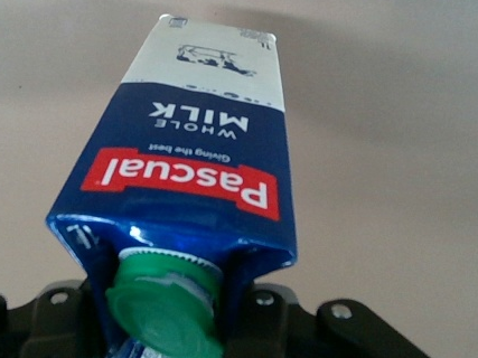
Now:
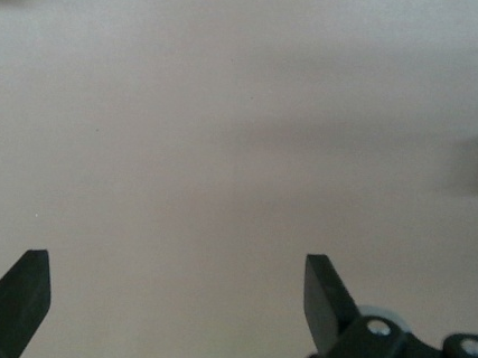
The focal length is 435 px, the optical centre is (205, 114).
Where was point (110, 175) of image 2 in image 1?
[37, 145]
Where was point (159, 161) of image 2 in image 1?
hidden
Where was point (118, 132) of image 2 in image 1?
[47, 93]
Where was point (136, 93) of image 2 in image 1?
[73, 43]
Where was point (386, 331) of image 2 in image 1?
on the gripper
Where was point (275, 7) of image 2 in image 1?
out of view
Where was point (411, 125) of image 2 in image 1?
[455, 136]
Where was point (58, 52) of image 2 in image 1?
out of view
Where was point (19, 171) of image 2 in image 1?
out of view
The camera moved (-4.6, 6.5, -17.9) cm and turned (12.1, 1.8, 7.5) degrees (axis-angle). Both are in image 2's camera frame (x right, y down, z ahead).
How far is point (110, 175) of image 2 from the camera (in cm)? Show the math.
Match in image 1: (37, 145)
Lens distortion: small
With the camera's turn undone = (37, 145) rotated by (-12.1, -1.8, -7.5) degrees = (25, 265)
Shift in y = 265 - 175 = 90 px
Pixels from centre = 265 - 114 = 151 px
Depth = (focal length * move down - pixels from centre * move ahead) / shift = (435 * 6.5 - 151 * (-17.9)) / 90 = (2827.5 - (-2702.9)) / 90 = 5530.4 / 90 = 61.4 cm
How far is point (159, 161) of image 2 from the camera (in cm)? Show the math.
Match in image 1: hidden, so can't triangulate
Estimated depth ≈ 60.9 cm
